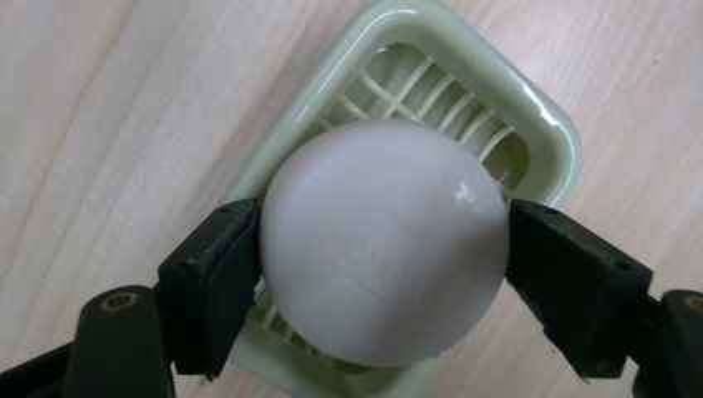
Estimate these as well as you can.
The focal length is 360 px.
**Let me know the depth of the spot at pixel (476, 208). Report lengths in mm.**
77 millimetres

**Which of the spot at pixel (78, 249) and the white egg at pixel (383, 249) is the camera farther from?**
The spot at pixel (78, 249)

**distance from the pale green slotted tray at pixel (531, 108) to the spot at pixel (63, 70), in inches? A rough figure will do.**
6 inches

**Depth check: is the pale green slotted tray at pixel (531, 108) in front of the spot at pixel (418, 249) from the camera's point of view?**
Nope

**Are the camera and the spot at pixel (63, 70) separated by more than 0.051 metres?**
Yep

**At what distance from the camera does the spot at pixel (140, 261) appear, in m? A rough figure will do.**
0.13 metres

